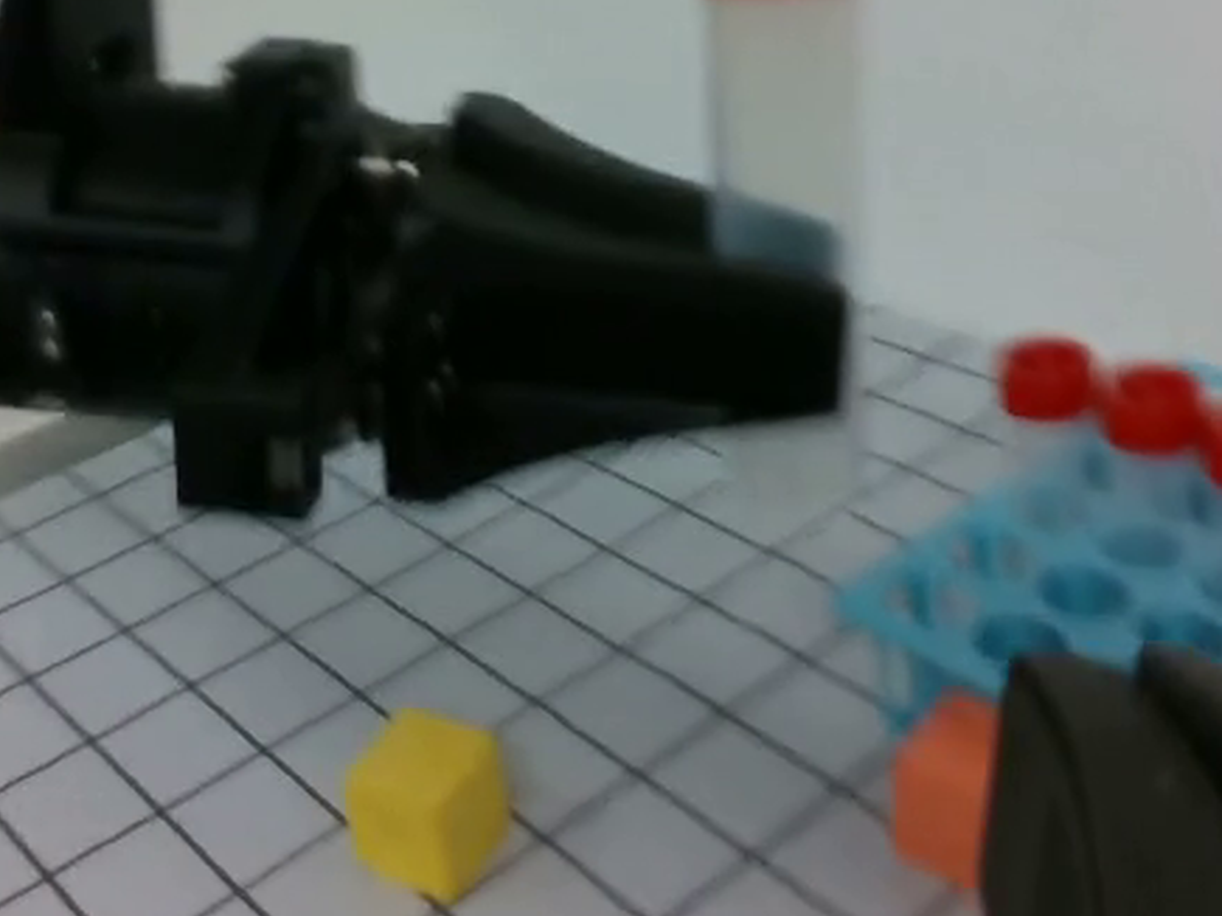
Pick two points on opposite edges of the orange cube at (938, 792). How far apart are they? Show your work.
Actual size ≈ 4.9 cm
Edge pixels: (928, 873), (952, 692)
Size in the image = √((952 - 928)² + (873 - 692)²) = 183 px
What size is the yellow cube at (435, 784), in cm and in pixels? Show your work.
Actual size ≈ 4.6 cm
Edge pixels: (392, 882), (464, 723)
Size in the image = √((464 - 392)² + (882 - 723)²) = 175 px
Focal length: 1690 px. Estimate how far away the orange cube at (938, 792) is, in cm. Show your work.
Depth = focal length × actual size / size in the image = 1690 × 4.9 / 183 = 45.3 cm
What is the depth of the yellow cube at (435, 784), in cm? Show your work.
Depth = focal length × actual size / size in the image = 1690 × 4.6 / 175 = 44.4 cm
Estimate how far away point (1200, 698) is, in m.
0.10
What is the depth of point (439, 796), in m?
0.45
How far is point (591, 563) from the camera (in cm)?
58.8
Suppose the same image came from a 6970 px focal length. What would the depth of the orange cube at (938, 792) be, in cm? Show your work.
Depth = focal length × actual size / size in the image = 6970 × 4.9 / 183 = 186.6 cm
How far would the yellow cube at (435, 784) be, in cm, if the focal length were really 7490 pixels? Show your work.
Depth = focal length × actual size / size in the image = 7490 × 4.6 / 175 = 196.9 cm
